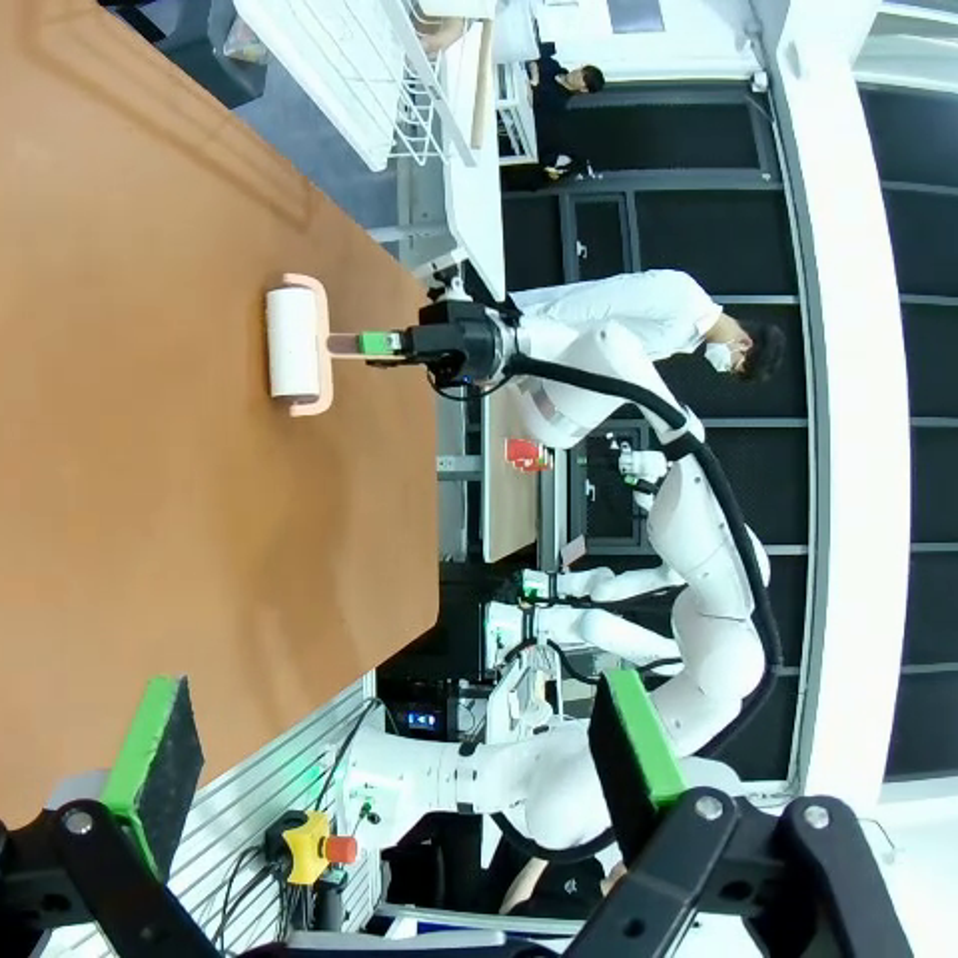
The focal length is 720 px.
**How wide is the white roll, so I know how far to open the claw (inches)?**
Roughly 1.7 in

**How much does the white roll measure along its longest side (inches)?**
Roughly 4.0 in

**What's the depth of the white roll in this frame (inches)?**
Roughly 25.4 in

